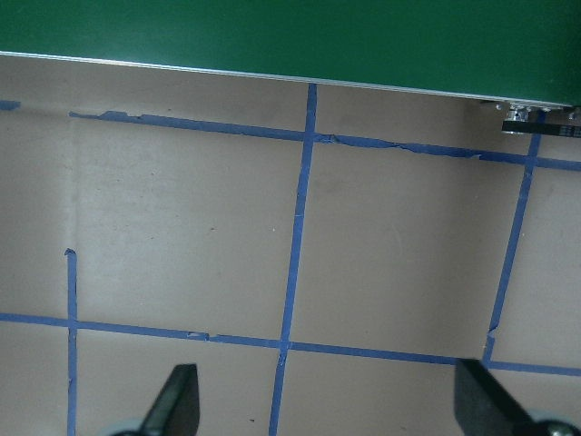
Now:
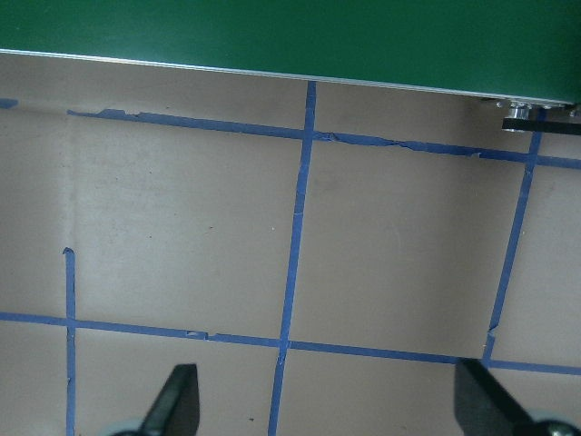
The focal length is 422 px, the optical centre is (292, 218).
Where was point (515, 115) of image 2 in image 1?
[514, 118]
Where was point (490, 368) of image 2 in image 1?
[490, 369]
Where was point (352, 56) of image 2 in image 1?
[353, 59]
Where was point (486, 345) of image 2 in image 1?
[486, 346]
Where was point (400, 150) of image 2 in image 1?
[401, 152]
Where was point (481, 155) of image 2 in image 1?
[481, 157]
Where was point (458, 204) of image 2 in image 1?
[458, 206]
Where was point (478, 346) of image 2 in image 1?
[478, 347]
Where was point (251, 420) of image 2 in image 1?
[252, 420]
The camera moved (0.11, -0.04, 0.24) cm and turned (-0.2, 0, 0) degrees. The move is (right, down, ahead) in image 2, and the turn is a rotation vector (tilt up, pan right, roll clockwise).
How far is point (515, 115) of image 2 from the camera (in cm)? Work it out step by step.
Same point in image 1: (514, 118)
Lens distortion: small
With the camera's turn undone = (514, 118) rotated by (0.2, 0, 0) degrees = (514, 116)
Shift in x = 514 − 515 = -1 px, too small to triangulate
Estimated depth ≈ 40.2 cm
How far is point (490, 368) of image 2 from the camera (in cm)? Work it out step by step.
Same point in image 1: (490, 369)
Lens distortion: small
With the camera's turn undone = (490, 369) rotated by (0.2, 0, 0) degrees = (490, 367)
Shift in y = 367 − 368 = -1 px, too small to triangulate
Estimated depth ≈ 50.0 cm
